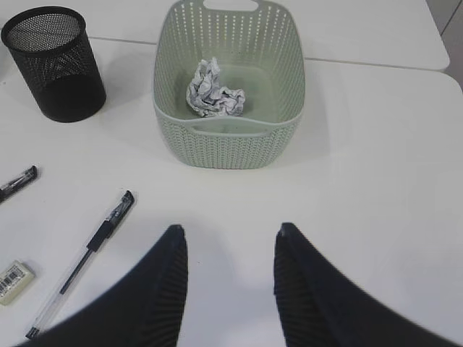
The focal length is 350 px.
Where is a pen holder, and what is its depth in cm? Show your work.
Location: (54, 65)
Opposite edges: (25, 81), (90, 45)
Size in pixels = sqrt((90 - 25)^2 + (81 - 45)^2) = 74 px
True size ≈ 8.0 cm
Distance = focal length * true size / size in pixels = 350 * 8.0 / 74 = 37.8 cm
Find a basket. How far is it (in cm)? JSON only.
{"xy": [228, 138], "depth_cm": 33.2}
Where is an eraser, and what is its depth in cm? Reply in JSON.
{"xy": [14, 280], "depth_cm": 30.8}
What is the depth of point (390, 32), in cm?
56.8
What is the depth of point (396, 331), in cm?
6.2
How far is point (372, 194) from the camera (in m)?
0.388
